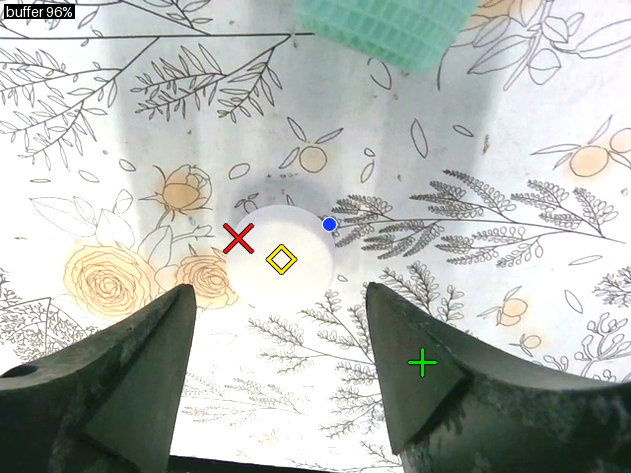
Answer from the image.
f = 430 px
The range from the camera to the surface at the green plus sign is 9.3 cm.
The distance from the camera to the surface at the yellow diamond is 14.9 cm.
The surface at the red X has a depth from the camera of 14.5 cm.
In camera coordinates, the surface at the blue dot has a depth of 15.6 cm.
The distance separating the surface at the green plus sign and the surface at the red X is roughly 7.7 cm.
